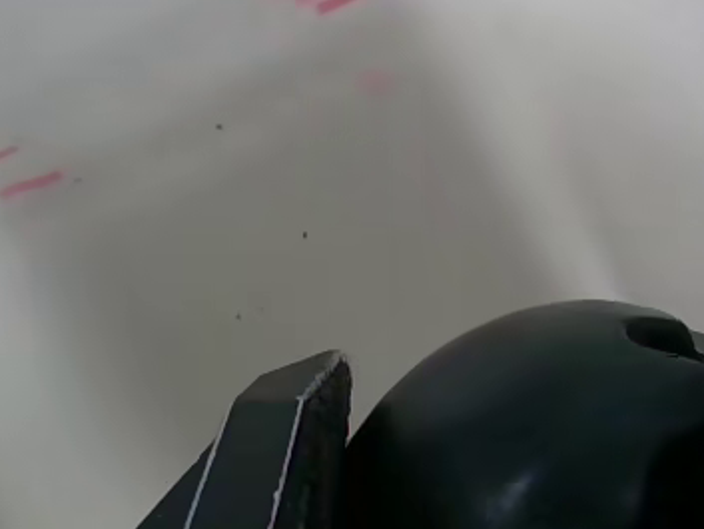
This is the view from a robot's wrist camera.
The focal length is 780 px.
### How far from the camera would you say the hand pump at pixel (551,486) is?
Approximately 6.7 cm

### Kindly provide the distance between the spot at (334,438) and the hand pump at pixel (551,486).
Approximately 2.5 cm

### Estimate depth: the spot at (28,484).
Approximately 18.9 cm

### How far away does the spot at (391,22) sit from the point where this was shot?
Approximately 18.8 cm

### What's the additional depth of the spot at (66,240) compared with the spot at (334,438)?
Approximately 11.3 cm

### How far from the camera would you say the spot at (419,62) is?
Approximately 18.5 cm

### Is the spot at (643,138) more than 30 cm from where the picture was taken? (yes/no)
No

